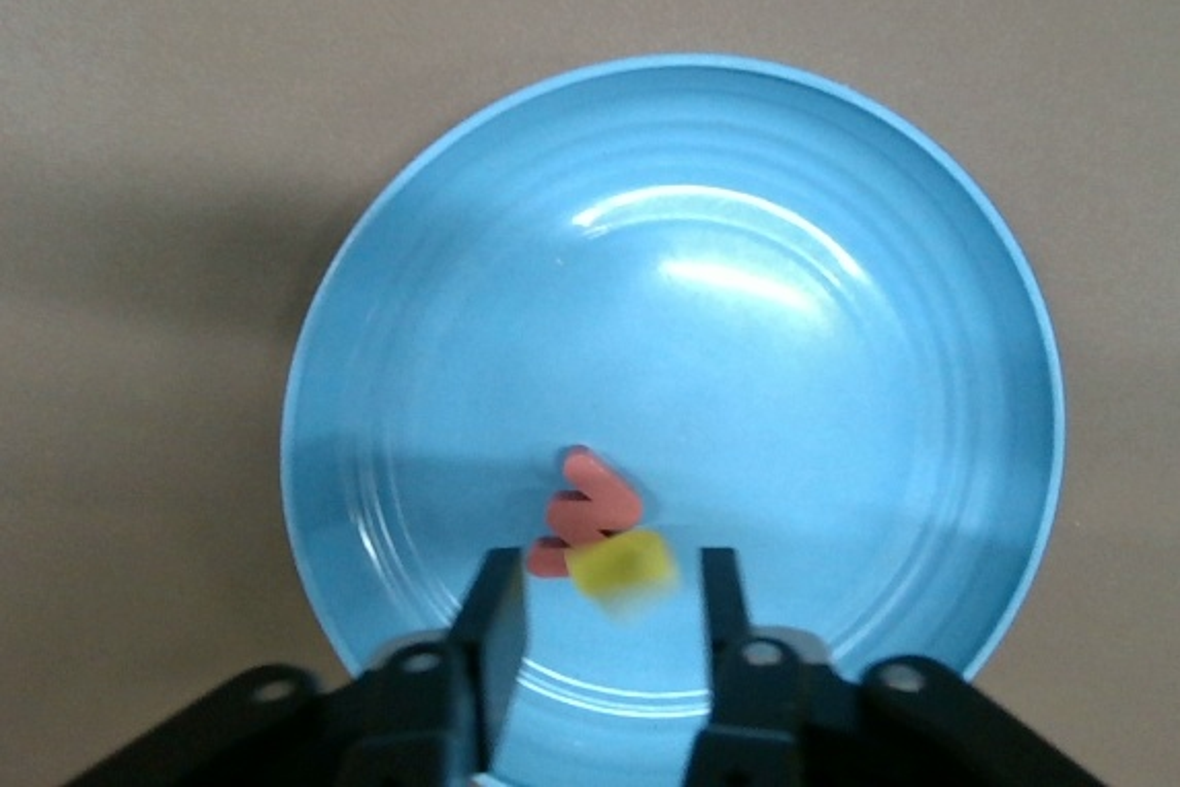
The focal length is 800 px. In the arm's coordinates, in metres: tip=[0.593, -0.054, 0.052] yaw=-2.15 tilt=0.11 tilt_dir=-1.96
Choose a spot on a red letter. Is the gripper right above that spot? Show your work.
Red letter: at (581, 516)
Going straight down, the gripper lands at: (600, 506)
Gap right in the image ~ -0.005 m
Gap up in the image ~ -0.002 m
Image right, in the arm's axes = (cos(yaw), sin(yaw)) = (cos(-2.15), sin(-2.15)) = (-0.547, -0.837)
Image up, in the arm's axes = (-sin(yaw), cos(yaw)) = (0.837, -0.547)
Move = gap right * image right + gap up * image up = -0.005 * (-0.547, -0.837) + (-0.002) * (0.837, -0.547) = (0.001, 0.005) m
Goal = tip + move = (0.593, -0.054) + (0.001, 0.005) = (0.594, -0.049) m
Distance to move = sqrt(0.001**2 + 0.005**2) = 0.005 m
Lined up (within 0.02 m)? 0.005 < 0.02, so yes
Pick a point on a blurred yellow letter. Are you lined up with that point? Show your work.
Blurred yellow letter: at (622, 567)
Going straight down, the gripper lands at: (600, 506)
Gap right in the image ~ 0.006 m
Gap up in the image ~ -0.016 m
Image right, in the arm's axes = (cos(yaw), sin(yaw)) = (cos(-2.15), sin(-2.15)) = (-0.547, -0.837)
Image up, in the arm's axes = (-sin(yaw), cos(yaw)) = (0.837, -0.547)
Move = gap right * image right + gap up * image up = 0.006 * (-0.547, -0.837) + (-0.016) * (0.837, -0.547) = (-0.017, 0.004) m
Goal = tip + move = (0.593, -0.054) + (-0.017, 0.004) = (0.576, -0.050) m
Distance to move = sqrt((-0.017)**2 + 0.004**2) = 0.017 m
Lined up (within 0.02 m)? 0.017 < 0.02, so yes
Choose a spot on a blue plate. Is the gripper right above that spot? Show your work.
Blue plate: at (824, 316)
Going straight down, the gripper lands at: (600, 506)
Gap right in the image ~ 0.062 m
Gap up in the image ~ 0.049 m
Image right, in the arm's axes = (cos(yaw), sin(yaw)) = (cos(-2.15), sin(-2.15)) = (-0.547, -0.837)
Image up, in the arm's axes = (-sin(yaw), cos(yaw)) = (0.837, -0.547)
Move = gap right * image right + gap up * image up = 0.062 * (-0.547, -0.837) + 0.049 * (0.837, -0.547) = (0.007, -0.079) m
Goal = tip + move = (0.593, -0.054) + (0.007, -0.079) = (0.600, -0.133) m
Distance to move = sqrt(0.007**2 + (-0.079)**2) = 0.079 m
Lined up (within 0.02 m)? 0.079 >= 0.02, so no
